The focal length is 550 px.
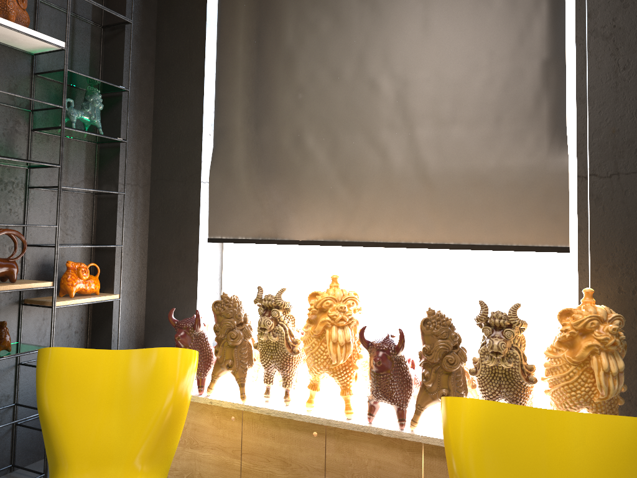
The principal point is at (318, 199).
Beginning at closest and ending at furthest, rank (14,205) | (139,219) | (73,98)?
(14,205) → (73,98) → (139,219)

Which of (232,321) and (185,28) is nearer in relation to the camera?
(232,321)

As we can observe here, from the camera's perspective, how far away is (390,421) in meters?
2.49

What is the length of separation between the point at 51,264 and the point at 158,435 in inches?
64.2

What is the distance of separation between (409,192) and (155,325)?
1978 mm

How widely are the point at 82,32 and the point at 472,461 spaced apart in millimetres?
3358

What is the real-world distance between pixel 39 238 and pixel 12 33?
3.83ft

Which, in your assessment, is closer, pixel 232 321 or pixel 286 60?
pixel 232 321

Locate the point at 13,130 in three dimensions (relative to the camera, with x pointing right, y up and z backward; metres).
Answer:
(-1.73, 0.39, -3.13)

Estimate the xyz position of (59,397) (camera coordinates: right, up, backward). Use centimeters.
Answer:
(-102, -78, -216)

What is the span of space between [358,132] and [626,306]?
1634 mm

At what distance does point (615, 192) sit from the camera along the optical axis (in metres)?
2.46

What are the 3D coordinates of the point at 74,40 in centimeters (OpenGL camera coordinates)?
(-156, 101, -352)

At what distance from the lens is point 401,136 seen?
3.13 m

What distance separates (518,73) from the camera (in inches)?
113

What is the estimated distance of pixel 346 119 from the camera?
10.7 feet

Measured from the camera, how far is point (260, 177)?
350 cm

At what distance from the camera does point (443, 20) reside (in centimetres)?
307

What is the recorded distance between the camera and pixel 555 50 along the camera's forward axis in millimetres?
2824

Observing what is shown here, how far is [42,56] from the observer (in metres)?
3.31

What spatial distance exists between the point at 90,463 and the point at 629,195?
2494mm

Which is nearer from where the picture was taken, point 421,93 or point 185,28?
point 421,93

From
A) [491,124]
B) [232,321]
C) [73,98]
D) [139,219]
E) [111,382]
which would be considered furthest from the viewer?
[139,219]
